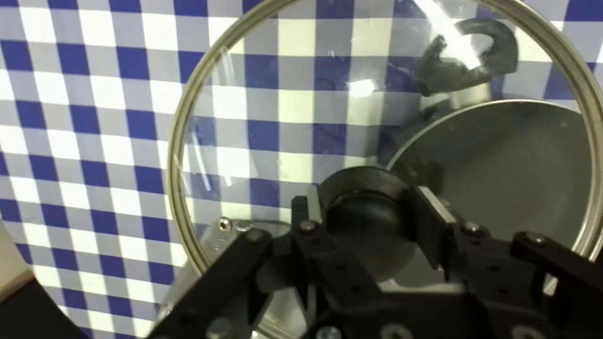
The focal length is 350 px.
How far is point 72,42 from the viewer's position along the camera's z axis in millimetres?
454

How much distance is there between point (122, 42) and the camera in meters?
0.44

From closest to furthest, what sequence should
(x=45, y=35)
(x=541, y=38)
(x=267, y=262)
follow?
(x=267, y=262)
(x=541, y=38)
(x=45, y=35)

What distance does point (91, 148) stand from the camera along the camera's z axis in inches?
19.78

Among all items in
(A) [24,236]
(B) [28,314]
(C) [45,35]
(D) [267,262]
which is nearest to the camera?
(D) [267,262]

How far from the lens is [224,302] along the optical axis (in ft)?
0.29

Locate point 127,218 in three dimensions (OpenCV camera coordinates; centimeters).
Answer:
(-27.1, 7.3, 53.4)

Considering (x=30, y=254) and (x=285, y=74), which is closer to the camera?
(x=285, y=74)

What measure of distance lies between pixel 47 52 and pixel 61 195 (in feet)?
0.70

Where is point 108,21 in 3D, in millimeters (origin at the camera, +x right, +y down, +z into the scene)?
(-246, -189, 437)

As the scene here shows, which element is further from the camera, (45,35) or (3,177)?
(3,177)

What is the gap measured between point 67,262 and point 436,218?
65.1cm

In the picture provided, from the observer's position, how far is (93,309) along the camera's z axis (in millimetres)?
614

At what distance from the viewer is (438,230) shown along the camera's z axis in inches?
5.39

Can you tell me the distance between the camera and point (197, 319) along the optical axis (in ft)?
0.27

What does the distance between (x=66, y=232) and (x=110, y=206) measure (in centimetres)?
10.6

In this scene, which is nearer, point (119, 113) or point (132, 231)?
point (119, 113)

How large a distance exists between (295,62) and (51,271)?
1.821ft

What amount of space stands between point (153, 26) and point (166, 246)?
31.9 centimetres

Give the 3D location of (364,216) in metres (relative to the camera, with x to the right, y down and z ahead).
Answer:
(0.027, 0.020, 0.153)

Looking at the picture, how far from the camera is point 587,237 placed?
0.19m

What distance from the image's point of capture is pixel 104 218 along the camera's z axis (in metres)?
0.54

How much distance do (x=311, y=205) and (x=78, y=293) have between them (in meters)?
0.64
